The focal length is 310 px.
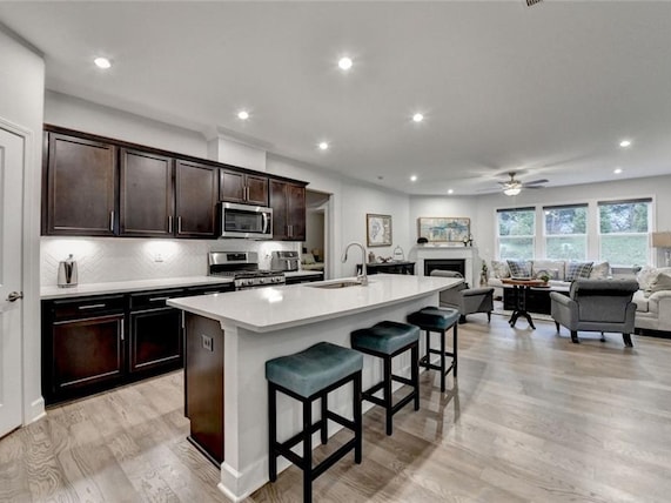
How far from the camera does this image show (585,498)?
5.29ft

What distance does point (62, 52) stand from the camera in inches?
95.1

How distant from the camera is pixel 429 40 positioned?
2.24m

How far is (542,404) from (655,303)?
3.53 metres

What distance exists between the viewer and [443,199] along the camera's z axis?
28.7 ft

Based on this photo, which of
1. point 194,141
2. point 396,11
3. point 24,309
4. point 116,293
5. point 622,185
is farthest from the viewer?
point 622,185

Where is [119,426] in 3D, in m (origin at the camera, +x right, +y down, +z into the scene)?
(-1.59, 1.28, 2.33)

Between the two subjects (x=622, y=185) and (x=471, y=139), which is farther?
(x=622, y=185)

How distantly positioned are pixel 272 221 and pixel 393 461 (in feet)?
11.0

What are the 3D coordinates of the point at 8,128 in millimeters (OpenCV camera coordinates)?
(-2276, -857, 2217)

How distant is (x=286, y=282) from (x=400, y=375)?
205cm

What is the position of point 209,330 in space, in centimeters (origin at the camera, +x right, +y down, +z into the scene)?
(-75, 48, 189)

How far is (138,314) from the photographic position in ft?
9.84

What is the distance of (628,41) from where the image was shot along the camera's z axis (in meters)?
2.21

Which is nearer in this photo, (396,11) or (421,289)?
(396,11)

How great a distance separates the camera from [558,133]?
3990mm

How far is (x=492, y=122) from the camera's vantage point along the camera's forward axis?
368cm

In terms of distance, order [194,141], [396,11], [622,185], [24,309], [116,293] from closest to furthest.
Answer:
[396,11]
[24,309]
[116,293]
[194,141]
[622,185]

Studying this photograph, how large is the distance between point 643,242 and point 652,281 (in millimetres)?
2484

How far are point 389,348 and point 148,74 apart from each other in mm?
2970

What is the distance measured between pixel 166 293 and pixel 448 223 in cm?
738

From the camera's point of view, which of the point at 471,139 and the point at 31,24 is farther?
the point at 471,139

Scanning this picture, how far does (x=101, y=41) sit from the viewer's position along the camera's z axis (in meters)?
2.29
